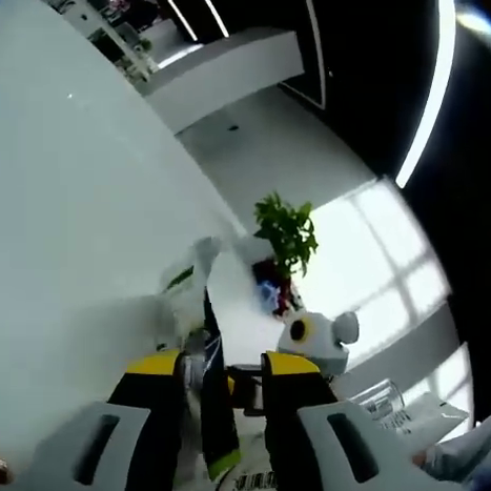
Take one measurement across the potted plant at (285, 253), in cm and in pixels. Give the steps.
Real size: about 48.3 cm
Edge pixels: (283, 315), (287, 203)
Apparent size = sqrt((287 - 283)^2 + (315 - 203)^2) = 112 px
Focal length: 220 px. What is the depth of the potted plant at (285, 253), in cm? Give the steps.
Distance = focal length * real size / apparent size = 220 * 48.3 / 112 = 94.9 cm
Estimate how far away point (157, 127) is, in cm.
62.5
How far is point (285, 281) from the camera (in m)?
0.956
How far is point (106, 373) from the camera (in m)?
0.116
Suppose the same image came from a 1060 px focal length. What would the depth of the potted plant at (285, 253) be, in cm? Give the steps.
Distance = focal length * real size / apparent size = 1060 * 48.3 / 112 = 457.1 cm
